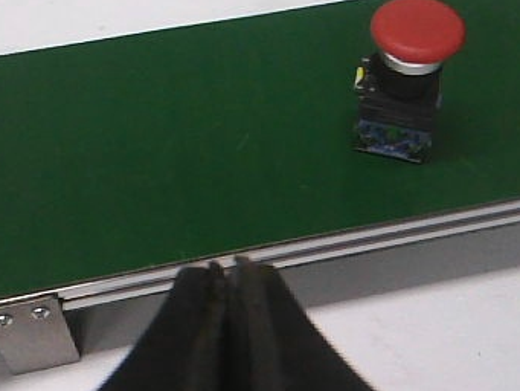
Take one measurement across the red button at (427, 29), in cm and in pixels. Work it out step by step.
Actual size ≈ 3.8 cm
Endpoints: (371, 29), (464, 29)
Size in the image = 464 - 371 = 93 px
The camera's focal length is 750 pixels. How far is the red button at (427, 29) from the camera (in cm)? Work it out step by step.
Distance = focal length · actual size / size in the image = 750 · 3.8 / 93 = 30.6 cm
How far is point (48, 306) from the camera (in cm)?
32.2
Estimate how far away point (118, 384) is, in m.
0.082
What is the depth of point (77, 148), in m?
0.367
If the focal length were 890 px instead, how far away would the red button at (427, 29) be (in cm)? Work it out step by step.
Distance = focal length · actual size / size in the image = 890 · 3.8 / 93 = 36.4 cm
